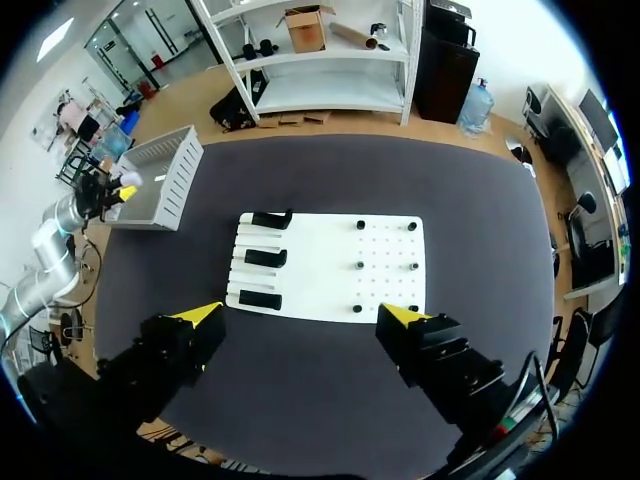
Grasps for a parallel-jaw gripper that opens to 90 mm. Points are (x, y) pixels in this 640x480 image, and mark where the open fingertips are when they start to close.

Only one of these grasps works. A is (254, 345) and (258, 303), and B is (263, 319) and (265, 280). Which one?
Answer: B

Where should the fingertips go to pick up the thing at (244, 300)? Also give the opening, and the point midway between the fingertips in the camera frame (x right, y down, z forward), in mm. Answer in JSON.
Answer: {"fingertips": [[263, 314], [267, 286]], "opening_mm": 43, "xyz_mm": [-61, 97, 293]}

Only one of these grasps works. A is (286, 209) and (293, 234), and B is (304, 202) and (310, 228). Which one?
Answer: A

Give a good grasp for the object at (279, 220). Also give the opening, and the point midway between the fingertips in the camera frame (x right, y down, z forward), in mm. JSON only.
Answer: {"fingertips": [[273, 235], [276, 211]], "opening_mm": 41, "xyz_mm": [-50, -16, 326]}

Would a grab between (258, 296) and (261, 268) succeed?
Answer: No

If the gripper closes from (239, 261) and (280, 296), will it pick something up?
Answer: No

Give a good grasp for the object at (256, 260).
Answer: [[268, 274], [272, 247]]

